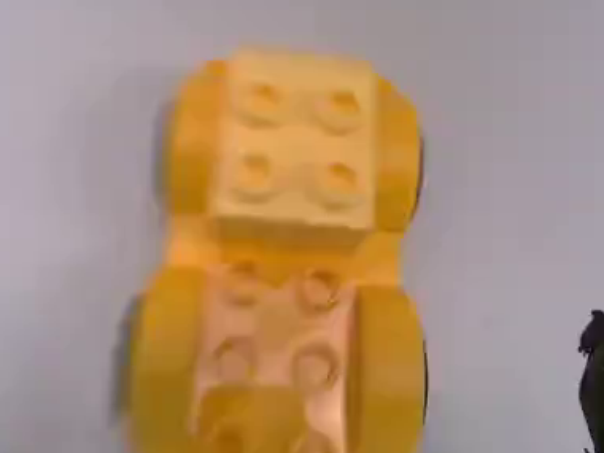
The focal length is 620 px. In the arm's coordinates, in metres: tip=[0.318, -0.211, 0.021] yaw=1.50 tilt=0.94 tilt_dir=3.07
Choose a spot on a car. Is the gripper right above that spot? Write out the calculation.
Car: at (394, 383)
Where the gripper would land: (280, 389)
Offset right in the image ≈ 0.023 m
Offset up in the image ≈ 0.002 m
Image right, in the arm's axes = (cos(yaw), sin(yaw)) = (cos(1.50), sin(1.50)) = (0.071, 0.997)
Image up, in the arm's axes = (-sin(yaw), cos(yaw)) = (-0.997, 0.071)
Move = offset right × image right + offset up × image up = 0.023 × (0.071, 0.997) + 0.002 × (-0.997, 0.071) = (0.000, 0.023) m
Goal = tip + move = (0.318, -0.211) + (0.000, 0.023) = (0.318, -0.188) m
Length of the move = √(0.000² + 0.023²) = 0.023 m
Lined up (within 0.02 m)? 0.023 ≥ 0.02, so no
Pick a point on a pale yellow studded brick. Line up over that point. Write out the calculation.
Pale yellow studded brick: at (294, 139)
Where the gripper would land: (280, 389)
Offset right in the image ≈ 0.004 m
Offset up in the image ≈ 0.048 m
Image right, in the arm's axes = (cos(yaw), sin(yaw)) = (cos(1.50), sin(1.50)) = (0.071, 0.997)
Image up, in the arm's axes = (-sin(yaw), cos(yaw)) = (-0.997, 0.071)
Move = offset right × image right + offset up × image up = 0.004 × (0.071, 0.997) + 0.048 × (-0.997, 0.071) = (-0.048, 0.007) m
Goal = tip + move = (0.318, -0.211) + (-0.048, 0.007) = (0.270, -0.204) m
Length of the move = √((-0.048)² + 0.007²) = 0.049 m
Lined up before the move (within 0.02 m)? 0.049 ≥ 0.02, so no
